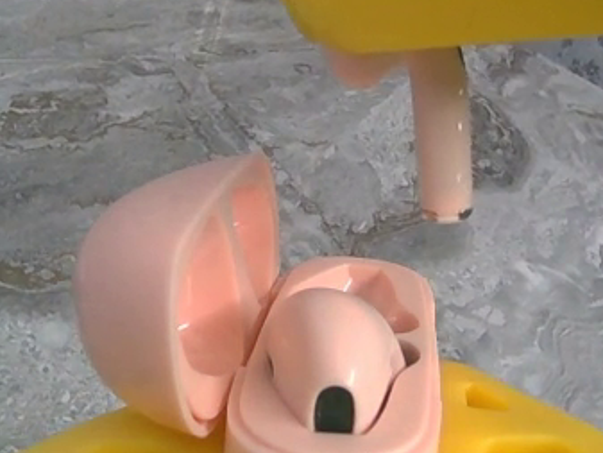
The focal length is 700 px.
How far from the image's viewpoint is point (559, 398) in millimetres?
316

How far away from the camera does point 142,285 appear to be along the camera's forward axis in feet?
0.201

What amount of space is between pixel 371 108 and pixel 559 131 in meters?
0.151

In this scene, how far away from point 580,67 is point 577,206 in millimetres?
281

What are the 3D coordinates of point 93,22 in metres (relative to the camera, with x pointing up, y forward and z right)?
(0.126, 0.426, -0.128)

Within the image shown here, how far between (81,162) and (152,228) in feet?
0.938

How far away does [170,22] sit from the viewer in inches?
17.82

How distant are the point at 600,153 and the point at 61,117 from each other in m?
0.364

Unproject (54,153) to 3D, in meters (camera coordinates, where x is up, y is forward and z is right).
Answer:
(0.035, 0.334, -0.117)

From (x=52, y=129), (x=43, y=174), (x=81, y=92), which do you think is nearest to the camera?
(x=43, y=174)

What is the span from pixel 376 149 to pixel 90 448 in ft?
1.176

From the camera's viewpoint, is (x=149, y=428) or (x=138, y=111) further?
(x=138, y=111)

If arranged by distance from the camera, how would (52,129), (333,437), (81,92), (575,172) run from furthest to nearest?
(575,172)
(81,92)
(52,129)
(333,437)

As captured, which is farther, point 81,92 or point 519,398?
point 81,92

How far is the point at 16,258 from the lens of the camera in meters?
0.285

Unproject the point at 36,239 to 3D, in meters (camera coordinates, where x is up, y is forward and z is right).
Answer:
(-0.005, 0.295, -0.110)

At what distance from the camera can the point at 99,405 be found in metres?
0.252

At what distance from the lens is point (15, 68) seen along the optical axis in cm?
37.1

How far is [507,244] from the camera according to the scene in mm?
385

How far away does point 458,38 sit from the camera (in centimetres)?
6.1

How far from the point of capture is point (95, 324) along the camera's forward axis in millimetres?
64

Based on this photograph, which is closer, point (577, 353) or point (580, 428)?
point (580, 428)
